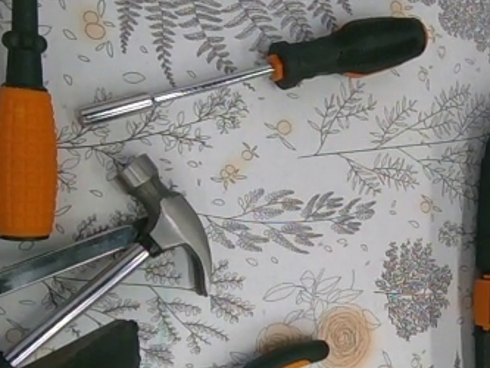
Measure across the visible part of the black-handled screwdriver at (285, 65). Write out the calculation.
Actual size ≈ 19.3 cm
Edges: (78, 118), (425, 31)
Size in the image = sqrt((425 - 78)^2 + (118 - 31)^2) = 358 px
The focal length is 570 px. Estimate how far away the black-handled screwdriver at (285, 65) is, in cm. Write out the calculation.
Distance from the camera = focal length * actual size / size in the image = 570 * 19.3 / 358 = 30.7 cm
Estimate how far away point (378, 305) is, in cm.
35.2
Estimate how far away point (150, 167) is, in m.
0.27
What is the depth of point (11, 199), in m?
0.23
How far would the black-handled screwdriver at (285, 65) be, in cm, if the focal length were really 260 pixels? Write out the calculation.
Distance from the camera = focal length * actual size / size in the image = 260 * 19.3 / 358 = 14.0 cm
